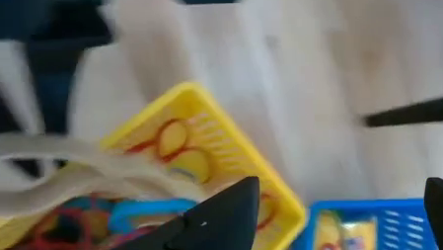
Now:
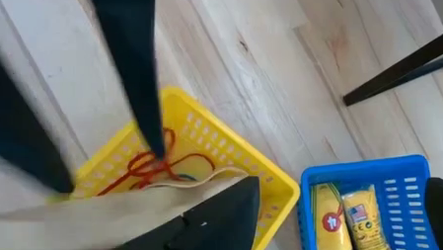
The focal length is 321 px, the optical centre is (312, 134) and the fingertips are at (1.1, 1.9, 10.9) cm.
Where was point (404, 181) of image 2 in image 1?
[407, 218]
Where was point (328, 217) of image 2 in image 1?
[325, 248]
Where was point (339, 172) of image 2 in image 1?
[347, 207]
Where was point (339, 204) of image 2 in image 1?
[339, 235]
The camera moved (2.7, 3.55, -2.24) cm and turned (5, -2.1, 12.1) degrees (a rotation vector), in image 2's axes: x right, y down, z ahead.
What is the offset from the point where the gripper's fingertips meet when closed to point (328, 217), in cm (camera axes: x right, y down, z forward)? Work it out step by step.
Same point in image 1: (325, 248)
Lens distortion: small
Without the rotation = (325, 248) rotated by (-5, 2.1, -12.1) degrees = (365, 274)
Disparity in y = 274 - 217 = 57 px
Pixels from centre = 274 - 134 = 140 px
Depth = (focal length · move down - pixels from centre · move ahead) / disparity = (321 · 3.55 - 140 · (-2.24)) / 57 = (1139.55 - (-313.6)) / 57 = 1453.15 / 57 = 25.5 cm
Right of the camera = (x - centre x) · depth / focal length = (328 - 312) · 25.5 / 321 = 1.3 cm
Down from the camera = (y - centre y) · depth / focal length = (217 - 134) · 25.5 / 321 = 6.6 cm
From the fingertips = (right, down, depth) - fingertips = (1.3, 6.6, 25.5) - (1.1, 1.9, 10.9) = (0.2, 4.7, 14.6) cm
Is that point where the fingertips would close? no
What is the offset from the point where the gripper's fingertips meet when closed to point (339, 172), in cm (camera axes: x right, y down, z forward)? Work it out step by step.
Same point in image 1: (347, 207)
Lens distortion: small
Without the rotation = (347, 207) rotated by (-5, 2.1, -12.1) degrees = (378, 227)
Disparity in y = 227 - 172 = 55 px
Pixels from centre = 227 - 134 = 93 px
Depth = (focal length · move down - pixels from centre · move ahead) / disparity = (321 · 3.55 - 93 · (-2.24)) / 55 = (1139.55 - (-208.32)) / 55 = 1347.87 / 55 = 24.5 cm
Right of the camera = (x - centre x) · depth / focal length = (339 - 312) · 24.5 / 321 = 2.1 cm
Down from the camera = (y - centre y) · depth / focal length = (172 - 134) · 24.5 / 321 = 2.9 cm
From the fingertips = (right, down, depth) - fingertips = (2.1, 2.9, 24.5) - (1.1, 1.9, 10.9) = (1.0, 1.0, 13.6) cm
Is that point where the fingertips would close? no
